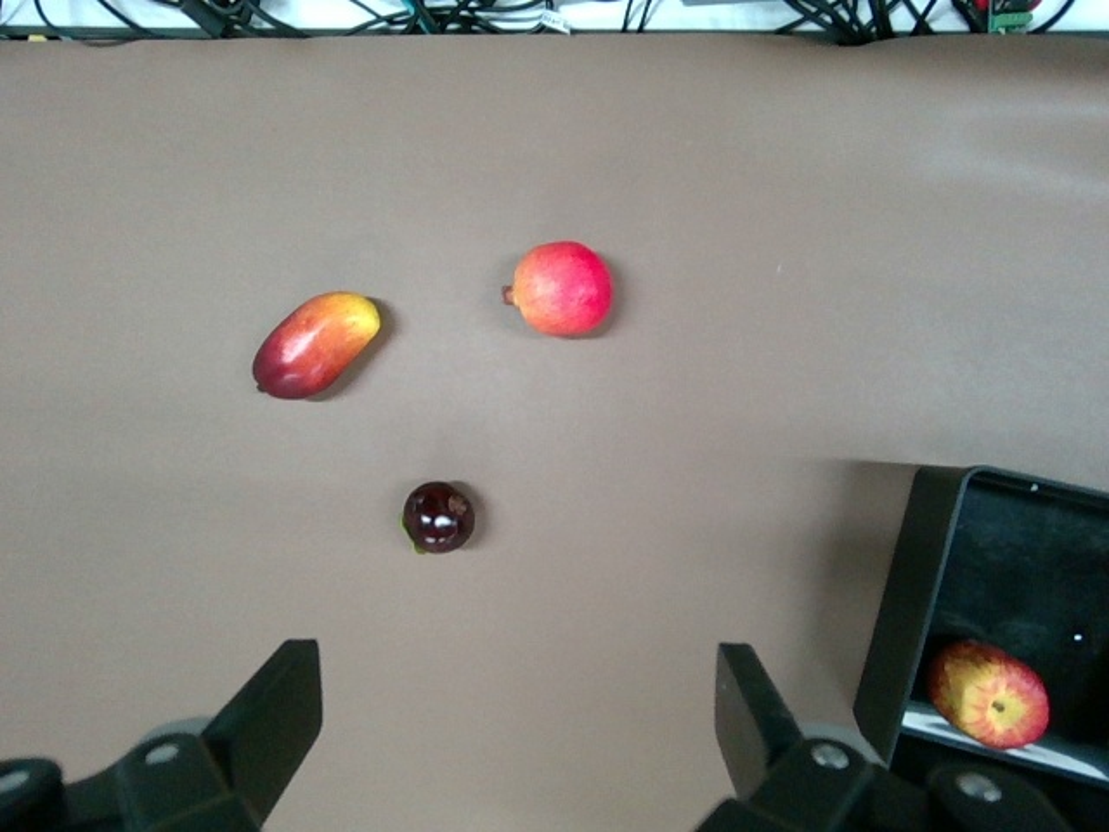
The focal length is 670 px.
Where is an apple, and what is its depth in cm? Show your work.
Position in the image: (990, 690)
Edges: (965, 732), (1014, 658)
Apparent size = √((1014 - 965)² + (732 - 658)²) = 89 px
Physical size ≈ 6.5 cm
Distance from the camera = focal length × physical size / apparent size = 670 × 6.5 / 89 = 48.9 cm
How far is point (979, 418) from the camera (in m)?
0.536
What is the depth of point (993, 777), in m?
0.094
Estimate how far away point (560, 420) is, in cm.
58.3
